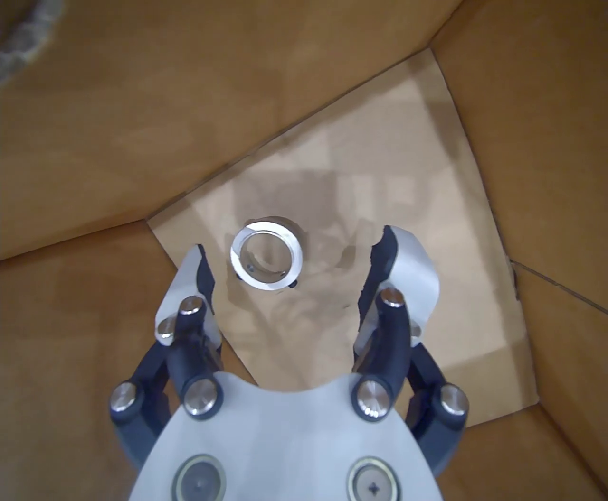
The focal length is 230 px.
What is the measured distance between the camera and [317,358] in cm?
18.3

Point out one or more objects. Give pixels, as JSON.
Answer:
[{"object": "shiny metal ring", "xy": [267, 259]}]

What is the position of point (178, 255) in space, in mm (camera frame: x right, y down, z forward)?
(-91, 10, 173)

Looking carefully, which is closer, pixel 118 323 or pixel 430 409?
pixel 430 409

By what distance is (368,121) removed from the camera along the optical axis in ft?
0.43

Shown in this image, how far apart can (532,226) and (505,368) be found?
0.13 metres

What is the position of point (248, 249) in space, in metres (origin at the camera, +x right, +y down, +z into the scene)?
(-0.035, 0.006, 0.163)

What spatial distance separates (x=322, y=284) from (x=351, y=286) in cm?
2.1

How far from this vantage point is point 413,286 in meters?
0.08

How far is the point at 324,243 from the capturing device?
155mm

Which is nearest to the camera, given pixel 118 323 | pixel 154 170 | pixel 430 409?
pixel 430 409

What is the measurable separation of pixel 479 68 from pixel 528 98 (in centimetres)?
2.9

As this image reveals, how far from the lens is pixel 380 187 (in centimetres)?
14.0

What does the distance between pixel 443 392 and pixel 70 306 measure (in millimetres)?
161

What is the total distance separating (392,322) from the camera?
0.239ft

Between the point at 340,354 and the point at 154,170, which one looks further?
the point at 340,354

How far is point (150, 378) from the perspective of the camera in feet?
0.24

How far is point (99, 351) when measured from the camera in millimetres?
107
